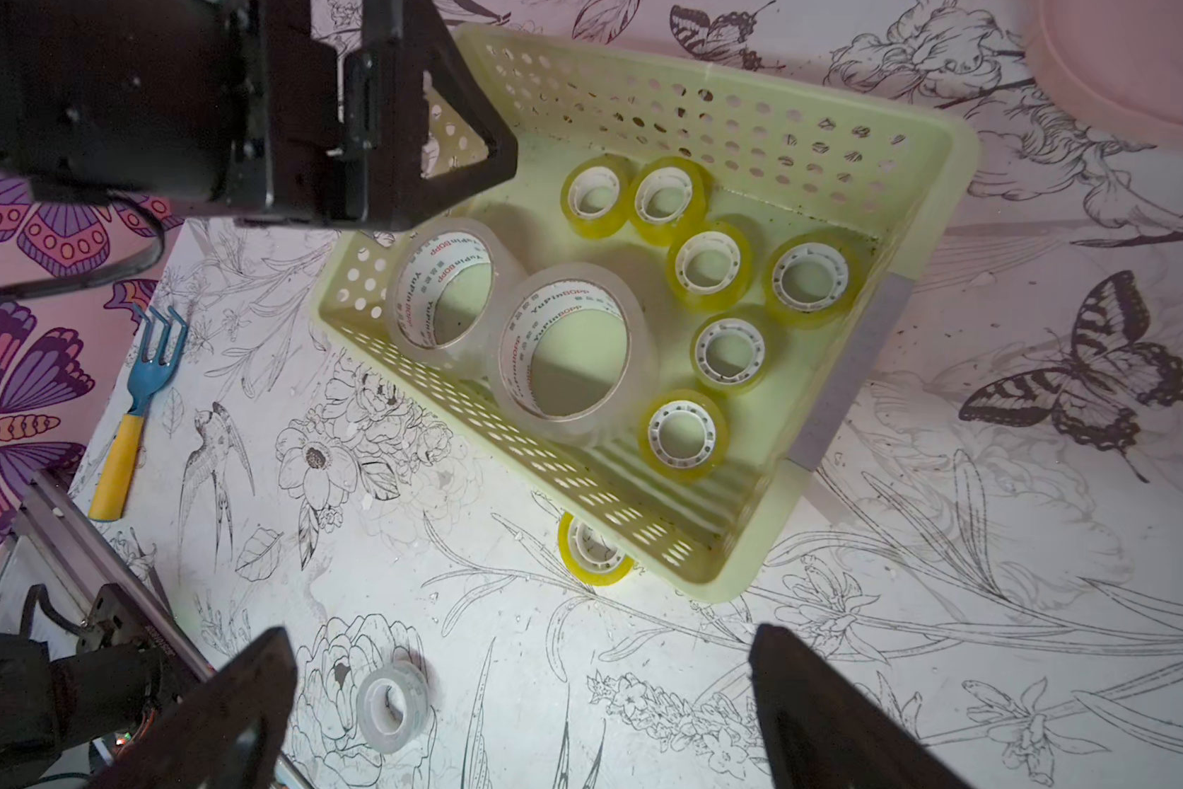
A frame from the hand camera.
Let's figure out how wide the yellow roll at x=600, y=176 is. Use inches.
1.9 inches

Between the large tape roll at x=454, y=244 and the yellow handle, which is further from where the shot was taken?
The yellow handle

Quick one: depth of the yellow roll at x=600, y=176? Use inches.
13.0 inches

